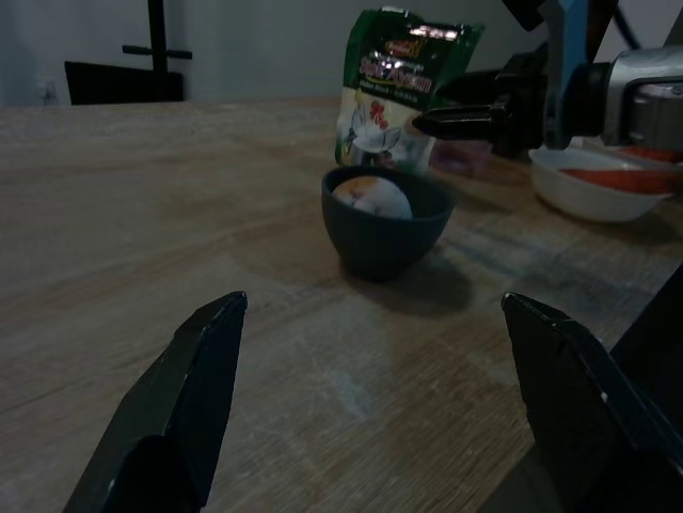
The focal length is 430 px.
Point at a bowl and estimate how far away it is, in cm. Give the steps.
Location: (384, 218)
Endpoints: (321, 210), (438, 239)
Span in the image = sqrt((438 - 321)**2 + (239 - 210)**2) = 121 px
True span ~ 8.4 cm
Depth = focal length * true span / span in the image = 430 * 8.4 / 121 = 29.9 cm
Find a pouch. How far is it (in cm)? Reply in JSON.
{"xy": [400, 90], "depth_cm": 45.8}
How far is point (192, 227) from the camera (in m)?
0.357
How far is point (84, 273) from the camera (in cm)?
28.5
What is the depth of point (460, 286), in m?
0.337
